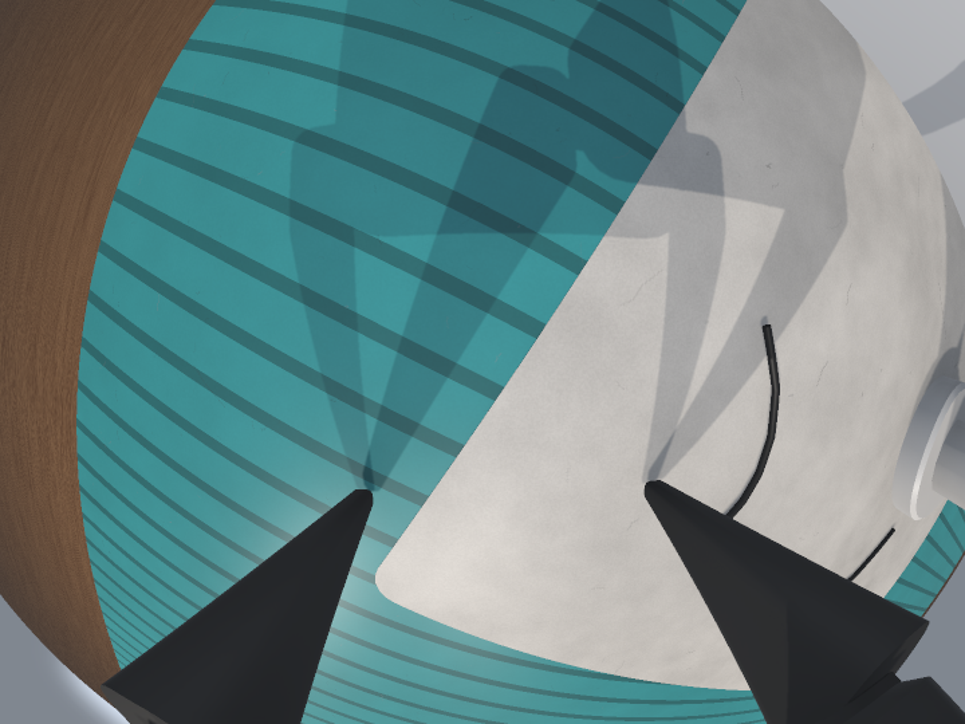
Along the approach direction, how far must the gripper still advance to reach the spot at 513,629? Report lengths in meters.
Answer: 0.005 m
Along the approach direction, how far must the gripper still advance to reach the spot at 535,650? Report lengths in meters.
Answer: 0.006 m
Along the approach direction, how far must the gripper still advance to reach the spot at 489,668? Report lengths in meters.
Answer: 0.007 m
